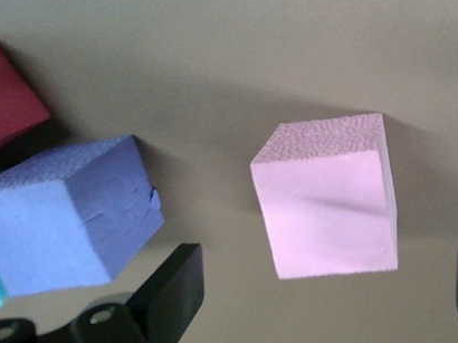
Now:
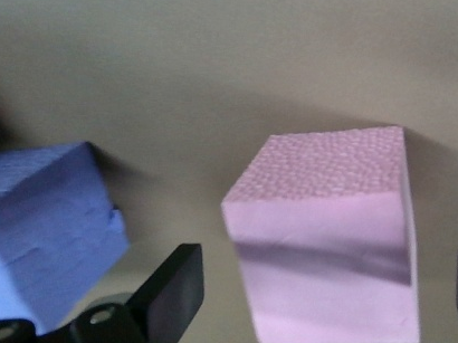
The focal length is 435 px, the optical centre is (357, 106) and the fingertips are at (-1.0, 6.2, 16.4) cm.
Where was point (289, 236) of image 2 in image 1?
[299, 187]
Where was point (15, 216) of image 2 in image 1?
[87, 187]
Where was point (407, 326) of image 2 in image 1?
[388, 255]
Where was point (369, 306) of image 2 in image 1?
[359, 241]
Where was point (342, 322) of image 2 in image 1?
[339, 254]
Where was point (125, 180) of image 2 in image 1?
[162, 165]
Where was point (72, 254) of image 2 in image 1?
[125, 221]
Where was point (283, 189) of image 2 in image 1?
[293, 154]
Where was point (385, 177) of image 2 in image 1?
[368, 142]
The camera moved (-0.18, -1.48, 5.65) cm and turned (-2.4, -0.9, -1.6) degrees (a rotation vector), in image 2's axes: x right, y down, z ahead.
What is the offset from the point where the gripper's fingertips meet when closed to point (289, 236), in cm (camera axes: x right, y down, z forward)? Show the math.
Match in image 1: (299, 187)
Lens distortion: small
Without the rotation = (299, 187) rotated by (2.4, 0.9, 1.6) degrees = (304, 167)
Parallax in y = 167 - 236 = -69 px
Pixels from centre = 167 - 106 = 61 px
Depth = (focal length × move down - pixels from centre × move ahead) / parallax = (435 × (-1.48) - 61 × 5.65) / (-69) = (-643.8 - 344.65) / (-69) = -988.45 / (-69) = 14.3 cm
Right of the camera = (x - centre x) × depth / focal length = (289 - 357) × 14.3 / 435 = -2.2 cm
Down from the camera = (y - centre y) × depth / focal length = (236 - 106) × 14.3 / 435 = 4.3 cm
Offset = (right, down, depth) - fingertips = (-2.2, 4.3, 14.3) - (-1.0, 6.2, 16.4) = (-1.2, -1.9, -2.1) cm
Between the fingers? no
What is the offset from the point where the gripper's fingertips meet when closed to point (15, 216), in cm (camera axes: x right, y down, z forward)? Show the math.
Match in image 1: (87, 187)
Lens distortion: small
Without the rotation = (87, 187) rotated by (2.4, 0.9, 1.6) degrees = (96, 160)
Parallax in x = 96 - 15 = 81 px
Pixels from centre = 96 - 357 = -261 px
Depth = (focal length × move right - pixels from centre × move ahead) / parallax = (435 × (-0.18) - (-261) × 5.65) / 81 = (-78.3 - (-1474.65)) / 81 = 1396.35 / 81 = 17.2 cm
Right of the camera ≈ -13.7 cm
Down from the camera ≈ 4.4 cm
Offset = (right, down, depth) - fingertips = (-13.7, 4.4, 17.2) - (-1.0, 6.2, 16.4) = (-12.7, -1.8, 0.8) cm
Between the fingers? no
